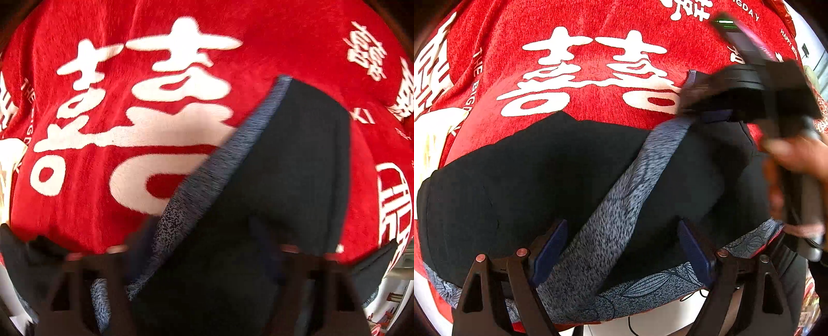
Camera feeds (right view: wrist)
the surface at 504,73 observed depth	255 millimeters.
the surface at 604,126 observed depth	145 millimeters.
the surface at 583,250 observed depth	102 millimeters.
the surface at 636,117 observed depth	196 millimeters.
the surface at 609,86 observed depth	229 millimeters.
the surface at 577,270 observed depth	96 millimeters.
